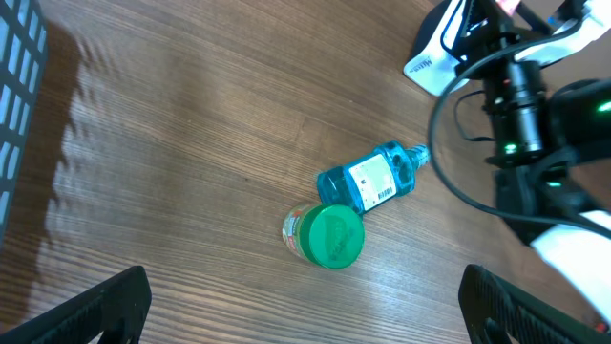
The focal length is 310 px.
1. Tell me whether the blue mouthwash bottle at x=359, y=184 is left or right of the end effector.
Right, that's it.
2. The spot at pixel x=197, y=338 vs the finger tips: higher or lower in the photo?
The spot at pixel x=197, y=338 is lower in the photo.
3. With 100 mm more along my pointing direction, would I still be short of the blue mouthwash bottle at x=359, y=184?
Yes.
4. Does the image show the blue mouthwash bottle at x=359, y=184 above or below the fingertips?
In the image, the blue mouthwash bottle at x=359, y=184 is above the fingertips.
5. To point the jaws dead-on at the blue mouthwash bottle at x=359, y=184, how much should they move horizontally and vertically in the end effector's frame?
Move the gripper 67 mm right and 113 mm down.
